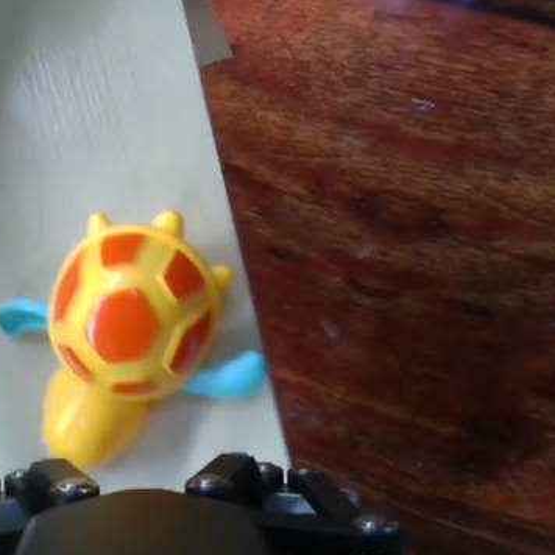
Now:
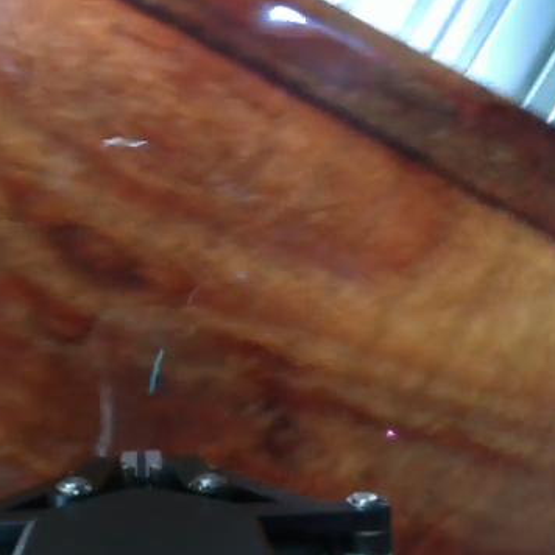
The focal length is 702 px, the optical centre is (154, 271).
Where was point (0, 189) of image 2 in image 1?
[299, 177]
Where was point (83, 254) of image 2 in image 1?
[386, 216]
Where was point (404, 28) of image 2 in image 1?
out of view
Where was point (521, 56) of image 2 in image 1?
out of view
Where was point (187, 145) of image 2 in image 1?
[463, 98]
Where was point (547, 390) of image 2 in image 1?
out of view
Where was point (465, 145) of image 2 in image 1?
out of view
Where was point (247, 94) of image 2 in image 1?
[511, 38]
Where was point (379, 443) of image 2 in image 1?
out of view
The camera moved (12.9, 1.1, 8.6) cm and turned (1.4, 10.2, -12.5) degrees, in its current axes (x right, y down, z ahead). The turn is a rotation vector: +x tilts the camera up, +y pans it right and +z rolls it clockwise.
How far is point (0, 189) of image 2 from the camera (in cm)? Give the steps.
In image 1: (299, 177)
Lens distortion: small
With the camera's turn undone = (299, 177) rotated by (-1.4, -10.2, 12.5) degrees = (187, 216)
Parallax in x = 187 - 0 = 187 px
Pixels from centre = 187 - 154 = 33 px
Depth = (focal length * move right - pixels from centre * move ahead) / parallax = (702 * 12.9 - 33 * 8.6) / 187 = (9055.8 - 283.8) / 187 = 8772 / 187 = 46.9 cm
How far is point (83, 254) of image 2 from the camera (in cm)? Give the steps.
In image 1: (386, 216)
Lens distortion: small
With the camera's turn undone = (386, 216) rotated by (-1.4, -10.2, 12.5) degrees = (259, 271)
Parallax in x = 259 - 83 = 176 px
Pixels from centre = 259 - 154 = 105 px
Depth = (focal length * move right - pixels from centre * move ahead) / parallax = (702 * 12.9 - 105 * 8.6) / 176 = (9055.8 - 903) / 176 = 8152.8 / 176 = 46.3 cm
